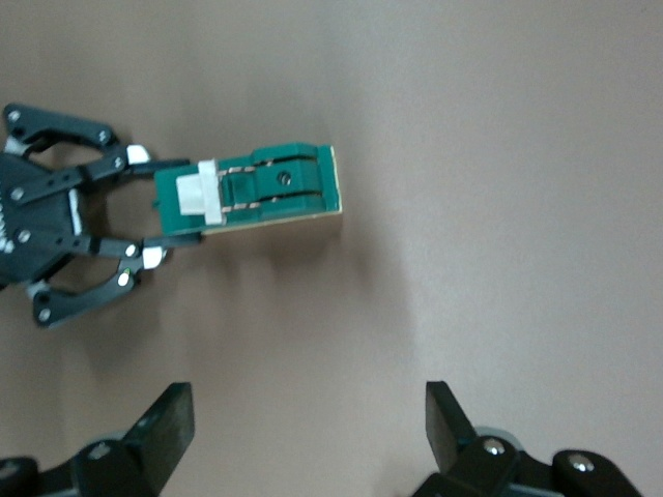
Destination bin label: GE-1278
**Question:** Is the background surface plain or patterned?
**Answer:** Mostly plain

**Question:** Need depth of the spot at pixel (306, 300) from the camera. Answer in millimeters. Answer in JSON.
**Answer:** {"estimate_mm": 288}

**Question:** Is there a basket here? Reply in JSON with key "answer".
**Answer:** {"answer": "no"}

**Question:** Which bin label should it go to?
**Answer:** It should go to the bin labelled GE-1278.

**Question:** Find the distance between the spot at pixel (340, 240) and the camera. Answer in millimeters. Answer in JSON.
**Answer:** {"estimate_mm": 286}

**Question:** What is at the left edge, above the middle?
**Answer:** It is a black robotic gripper with jointed fingers.

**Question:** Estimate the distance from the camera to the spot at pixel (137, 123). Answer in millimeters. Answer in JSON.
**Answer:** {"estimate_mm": 294}

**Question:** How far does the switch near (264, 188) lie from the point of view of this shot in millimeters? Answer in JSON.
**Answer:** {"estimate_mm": 242}

